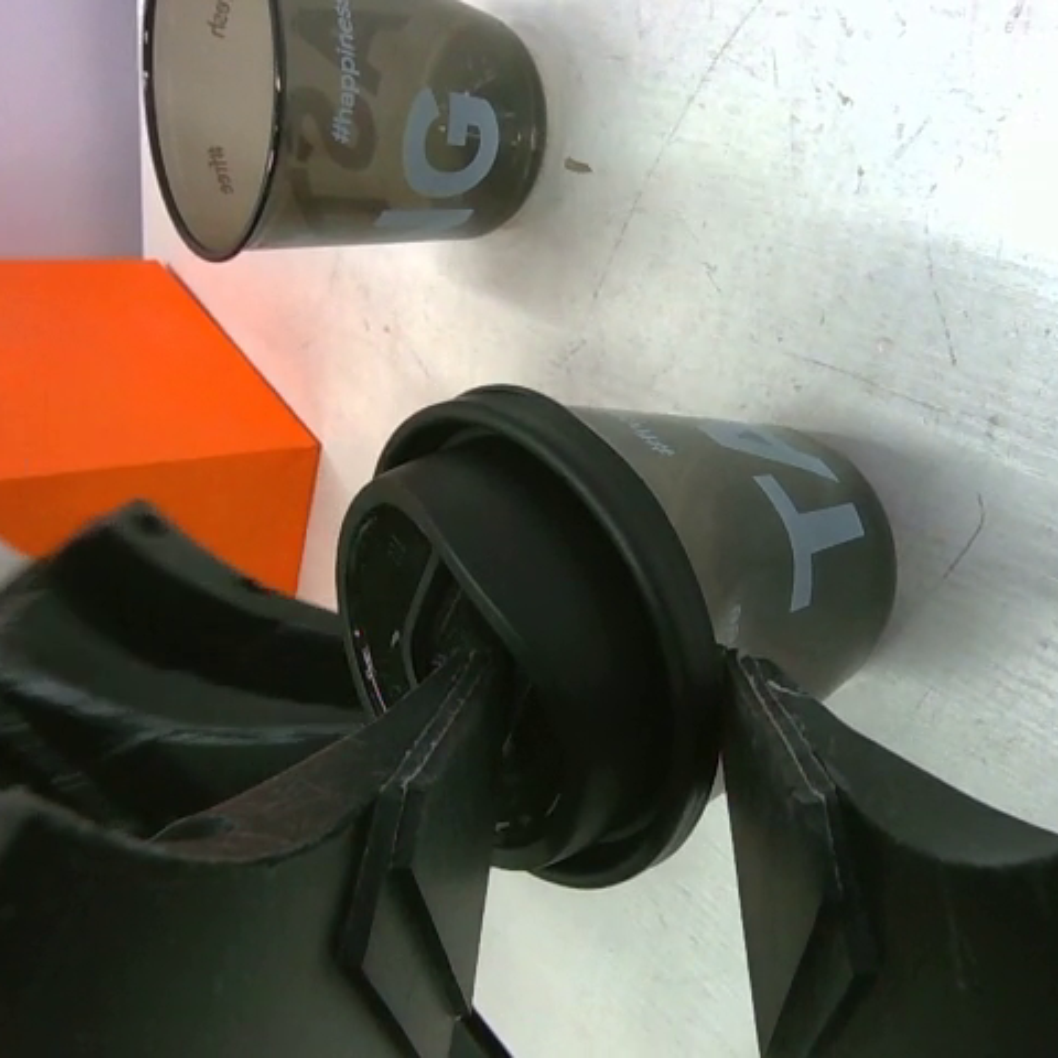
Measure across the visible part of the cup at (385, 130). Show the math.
True size: about 11.3 cm
Edges: (148, 130), (543, 130)
Size in pixels = 543 - 148 = 395 px
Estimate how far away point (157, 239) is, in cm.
50.4
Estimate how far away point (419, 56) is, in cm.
21.7
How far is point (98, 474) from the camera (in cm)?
33.8
